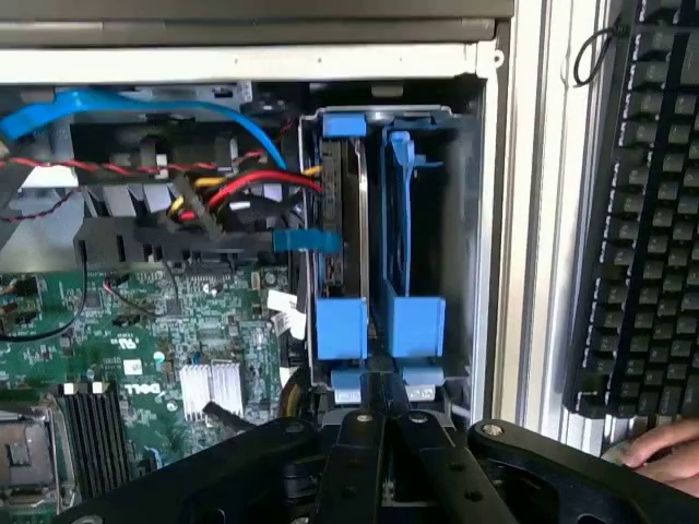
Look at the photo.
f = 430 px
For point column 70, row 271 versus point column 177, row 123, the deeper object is point column 70, row 271.
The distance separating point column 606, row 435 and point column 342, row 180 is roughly 36.0 cm.
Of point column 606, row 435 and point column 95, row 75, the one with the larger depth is point column 606, row 435.
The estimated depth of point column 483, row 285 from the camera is 16.8 cm.
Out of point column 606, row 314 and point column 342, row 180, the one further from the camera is point column 606, row 314.
